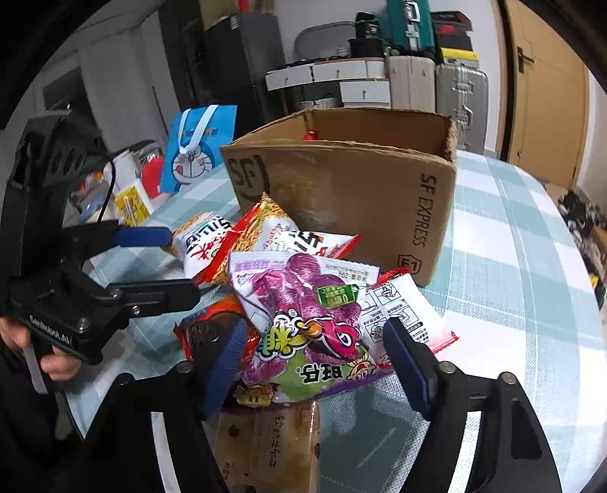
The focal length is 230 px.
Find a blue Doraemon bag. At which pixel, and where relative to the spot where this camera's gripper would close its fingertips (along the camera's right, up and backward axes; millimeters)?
(196, 148), offset (-342, 368, -426)

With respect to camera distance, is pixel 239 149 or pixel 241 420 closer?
pixel 241 420

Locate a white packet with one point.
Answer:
(402, 319)

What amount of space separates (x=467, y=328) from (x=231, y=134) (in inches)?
27.82

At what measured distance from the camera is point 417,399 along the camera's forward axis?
2.68 inches

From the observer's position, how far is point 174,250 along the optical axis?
223 mm

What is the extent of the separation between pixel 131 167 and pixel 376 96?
166.1 cm

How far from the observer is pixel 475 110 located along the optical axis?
1050 mm

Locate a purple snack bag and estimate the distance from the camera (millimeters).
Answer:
(304, 319), 121 millimeters

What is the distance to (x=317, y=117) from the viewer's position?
0.30m

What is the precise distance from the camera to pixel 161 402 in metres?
0.06

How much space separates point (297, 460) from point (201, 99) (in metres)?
3.16

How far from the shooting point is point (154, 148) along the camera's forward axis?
148.7 centimetres

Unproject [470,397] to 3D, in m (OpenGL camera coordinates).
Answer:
(0.056, -0.048, -0.059)

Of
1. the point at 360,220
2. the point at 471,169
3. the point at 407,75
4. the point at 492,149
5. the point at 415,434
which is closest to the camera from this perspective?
the point at 415,434

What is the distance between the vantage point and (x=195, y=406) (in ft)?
0.19

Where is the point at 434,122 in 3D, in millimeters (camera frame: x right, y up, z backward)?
(145, 169, -216)

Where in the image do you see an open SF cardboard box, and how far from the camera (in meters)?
[365,189], 0.156 meters

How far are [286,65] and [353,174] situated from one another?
2183mm

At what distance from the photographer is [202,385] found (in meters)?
0.07

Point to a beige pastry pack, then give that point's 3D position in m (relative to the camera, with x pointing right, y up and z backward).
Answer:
(272, 440), at (-0.024, -0.103, -0.105)

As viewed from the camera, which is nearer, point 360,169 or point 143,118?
point 360,169
